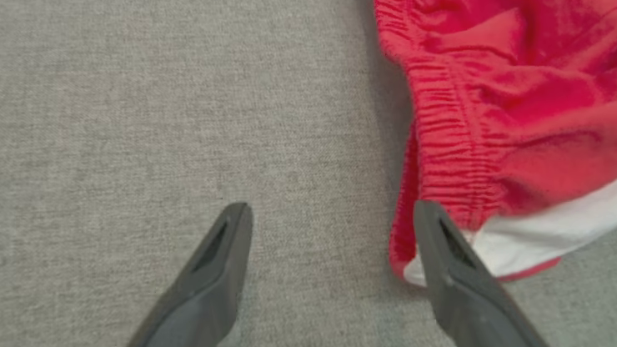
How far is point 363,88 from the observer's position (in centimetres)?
17.8

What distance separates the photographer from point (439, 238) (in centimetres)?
8.6

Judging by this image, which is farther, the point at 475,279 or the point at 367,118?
the point at 367,118

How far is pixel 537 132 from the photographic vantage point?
0.108m

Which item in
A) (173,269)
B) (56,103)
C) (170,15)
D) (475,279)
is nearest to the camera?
(475,279)

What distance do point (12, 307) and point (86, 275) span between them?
0.064 ft

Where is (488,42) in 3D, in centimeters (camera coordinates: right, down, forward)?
(6.9, -5.0, 15.3)

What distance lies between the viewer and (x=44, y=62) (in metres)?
0.159

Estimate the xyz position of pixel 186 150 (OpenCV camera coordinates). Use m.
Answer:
(-0.043, -0.008, 0.148)

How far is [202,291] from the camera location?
7.6cm

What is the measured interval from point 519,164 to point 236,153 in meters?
0.094

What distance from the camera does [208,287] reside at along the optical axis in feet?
0.254

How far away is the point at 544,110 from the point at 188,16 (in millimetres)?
149

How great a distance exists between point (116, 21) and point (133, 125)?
2.24 inches

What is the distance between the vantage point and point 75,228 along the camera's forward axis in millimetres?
129

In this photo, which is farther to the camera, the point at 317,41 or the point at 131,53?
the point at 317,41

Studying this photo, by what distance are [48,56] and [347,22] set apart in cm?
12.8

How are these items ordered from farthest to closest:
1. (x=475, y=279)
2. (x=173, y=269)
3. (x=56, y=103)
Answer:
(x=56, y=103)
(x=173, y=269)
(x=475, y=279)

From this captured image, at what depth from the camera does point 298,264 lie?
13.5 cm

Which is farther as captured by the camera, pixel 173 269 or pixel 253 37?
pixel 253 37

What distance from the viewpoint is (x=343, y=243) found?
14.1 centimetres

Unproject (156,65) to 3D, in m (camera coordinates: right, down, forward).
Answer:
(-0.059, -0.042, 0.166)
